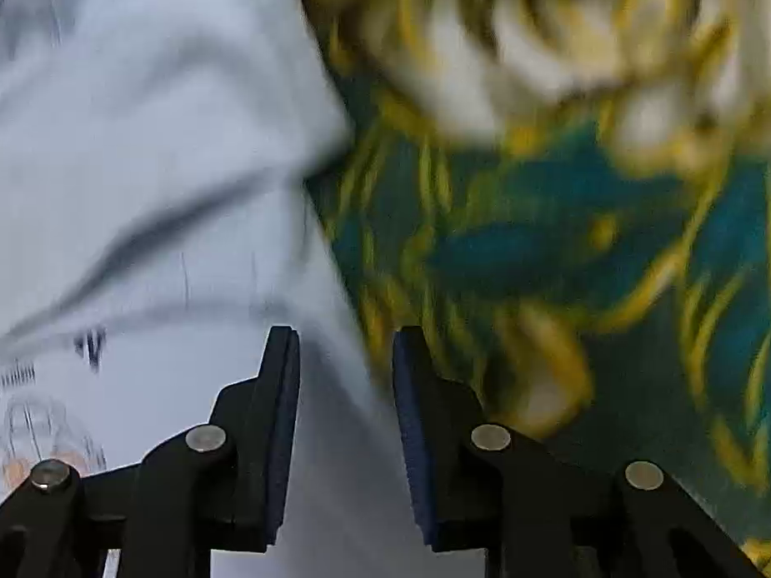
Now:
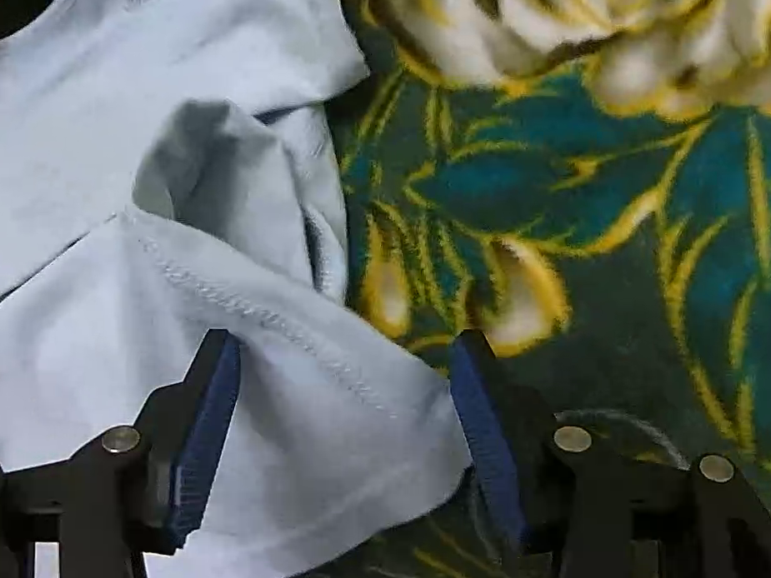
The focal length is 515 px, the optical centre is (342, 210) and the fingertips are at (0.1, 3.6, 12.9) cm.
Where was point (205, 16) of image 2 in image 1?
[144, 59]
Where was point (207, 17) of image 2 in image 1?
[147, 60]
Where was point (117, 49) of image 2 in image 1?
[41, 97]
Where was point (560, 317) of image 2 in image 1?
[584, 392]
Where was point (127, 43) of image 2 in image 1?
[53, 90]
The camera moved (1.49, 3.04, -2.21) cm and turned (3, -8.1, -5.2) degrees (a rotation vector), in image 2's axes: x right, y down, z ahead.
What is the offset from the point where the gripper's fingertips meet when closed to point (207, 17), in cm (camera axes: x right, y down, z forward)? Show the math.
Match in image 1: (147, 60)
Lens distortion: too large to triangulate
Depth ≈ 18.2 cm
Right of the camera ≈ -5.1 cm
Down from the camera ≈ -7.4 cm
Offset = (right, down, depth) - fingertips = (-5.1, -7.4, 18.2) - (0.1, 3.6, 12.9) = (-5.2, -11.0, 5.3) cm
Is that point where the fingertips would close? no
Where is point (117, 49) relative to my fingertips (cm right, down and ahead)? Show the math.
Match in image 1: (41, 97)
Lens distortion: noticeable, but triangulation still works here
With the camera's turn undone = (41, 97) rotated by (-3, 8.1, 5.2) degrees = (143, 110)
Parallax in y = 110 - 49 = 61 px
Pixels from centre = 110 - 210 = -100 px
Depth = (focal length × move down - pixels from centre × move ahead) / parallax = (515 × 3.04 - (-100) × (-2.21)) / 61 = (1565.6 - 221) / 61 = 1344.6 / 61 = 22.0 cm
Right of the camera ≈ -10.8 cm
Down from the camera ≈ -7.7 cm
Offset = (right, down, depth) - fingertips = (-10.8, -7.7, 22.0) - (0.1, 3.6, 12.9) = (-10.9, -11.3, 9.1) cm
Is that point where the fingertips would close? no
